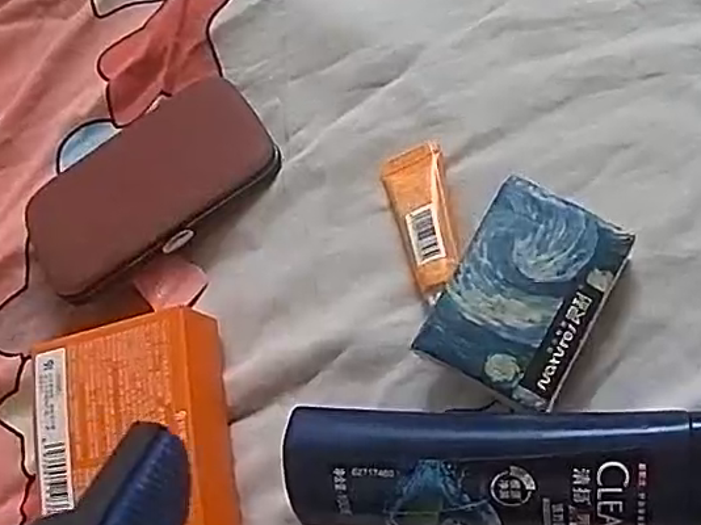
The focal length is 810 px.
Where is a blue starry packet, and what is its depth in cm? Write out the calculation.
Location: (529, 293)
Endpoints: (476, 382), (575, 204)
Size in pixels = √((575 − 476)² + (382 − 204)²) = 204 px
Physical size ≈ 6.3 cm
Depth = focal length × physical size / size in pixels = 810 × 6.3 / 204 = 25.0 cm
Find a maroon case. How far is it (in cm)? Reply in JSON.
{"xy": [150, 187], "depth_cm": 30.3}
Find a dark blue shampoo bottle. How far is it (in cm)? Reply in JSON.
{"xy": [523, 478], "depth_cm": 21.1}
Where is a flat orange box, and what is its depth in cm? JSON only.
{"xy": [141, 377], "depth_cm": 26.1}
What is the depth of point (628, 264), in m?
0.263
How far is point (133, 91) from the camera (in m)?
0.347
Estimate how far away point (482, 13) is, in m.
0.315
